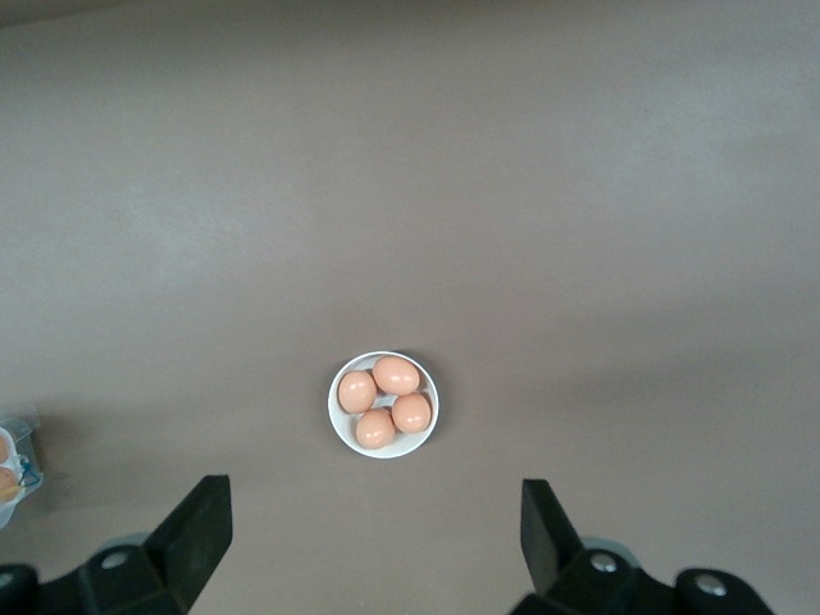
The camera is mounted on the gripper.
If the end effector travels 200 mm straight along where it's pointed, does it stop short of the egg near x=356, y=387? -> Yes
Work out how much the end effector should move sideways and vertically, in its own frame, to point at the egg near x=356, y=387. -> Left by 46 mm / down by 66 mm
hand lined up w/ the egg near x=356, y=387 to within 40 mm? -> No
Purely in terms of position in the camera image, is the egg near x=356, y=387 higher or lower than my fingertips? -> Higher
